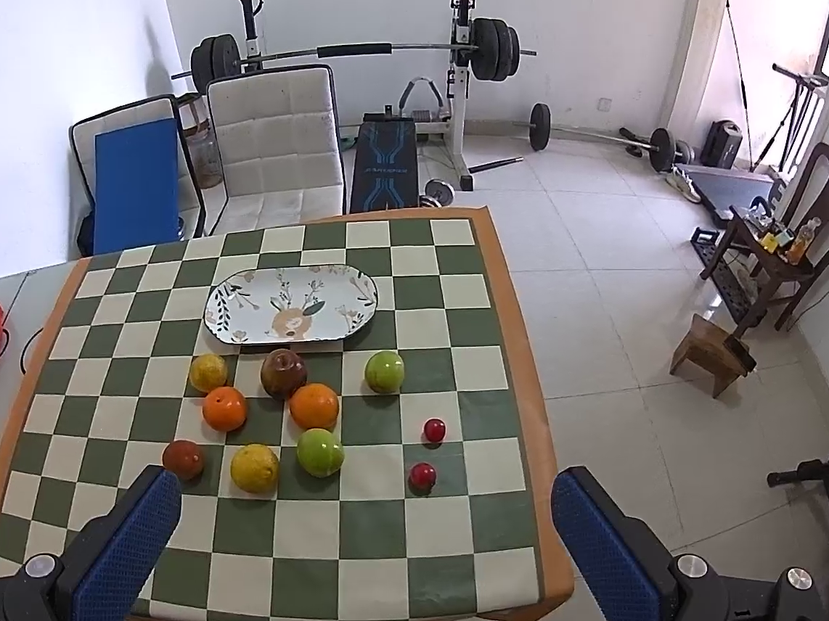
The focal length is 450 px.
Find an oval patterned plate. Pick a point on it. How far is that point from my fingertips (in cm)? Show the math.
Where the fingertips would meet: pixel (368, 464), depth ≈ 12.9 cm
Oval patterned plate: pixel (290, 307), depth ≈ 71.8 cm
Ahead = object depth - fingertip depth = 71.8 - 12.9 = 58.9 cm
Right of the fingertips ≈ -12.1 cm
Down from the fingertips ≈ -9.1 cm
Straight-line distance = sqrt(ahead^2 + right^2 + down^2) = sqrt(58.9^2 + (-12.1)^2 + (-9.1)^2) = 60.8 cm
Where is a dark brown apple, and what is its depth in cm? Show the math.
Pixel: (284, 372)
Edge pixels: (263, 387), (301, 357)
Apparent span = sqrt((301 - 263)^2 + (387 - 357)^2) = 48 px
Real span ≈ 6.6 cm
Depth = focal length * real span / apparent span = 450 * 6.6 / 48 = 61.9 cm
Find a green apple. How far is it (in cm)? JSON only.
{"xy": [386, 372], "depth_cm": 59.5}
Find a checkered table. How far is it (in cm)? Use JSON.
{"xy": [463, 545], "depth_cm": 49.0}
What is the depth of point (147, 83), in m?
1.683
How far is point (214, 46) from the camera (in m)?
1.621
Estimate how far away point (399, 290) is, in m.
0.738
